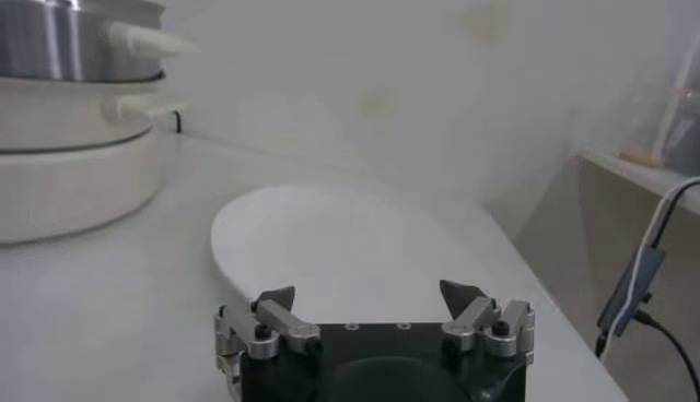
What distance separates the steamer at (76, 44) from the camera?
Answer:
28.6cm
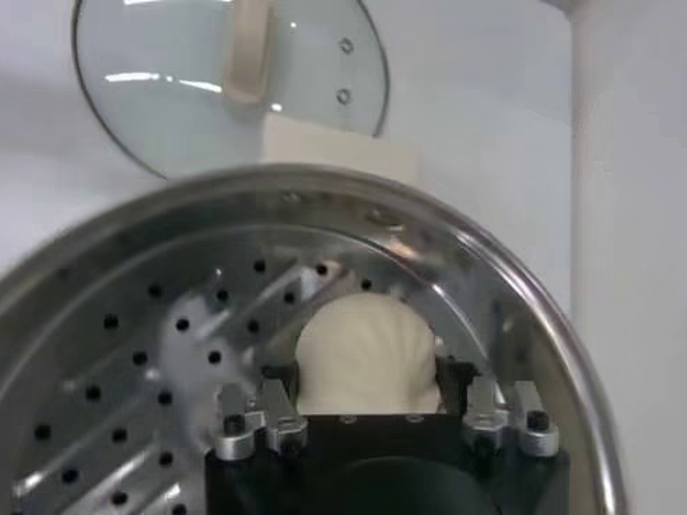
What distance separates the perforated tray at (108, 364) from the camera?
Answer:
22.0cm
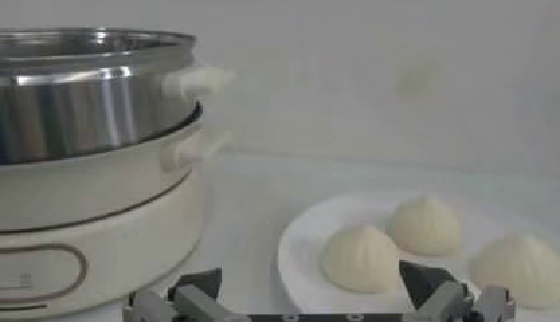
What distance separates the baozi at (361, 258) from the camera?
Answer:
42.2cm
